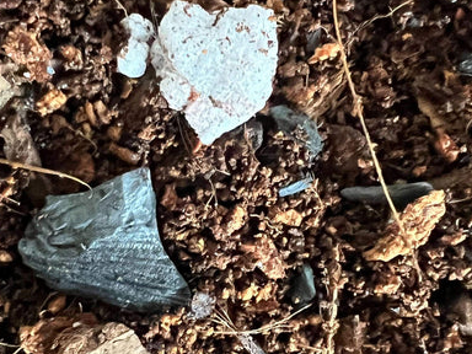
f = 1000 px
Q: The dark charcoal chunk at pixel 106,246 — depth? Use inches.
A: 4.1 in
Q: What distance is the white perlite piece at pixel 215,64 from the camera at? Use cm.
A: 10.3 cm
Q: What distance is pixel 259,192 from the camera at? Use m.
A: 0.106 m
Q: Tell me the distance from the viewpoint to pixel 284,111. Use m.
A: 0.108 m
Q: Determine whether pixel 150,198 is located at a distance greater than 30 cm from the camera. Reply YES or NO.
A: NO
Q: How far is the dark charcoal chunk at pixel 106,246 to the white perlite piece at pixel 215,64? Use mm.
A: 22 mm
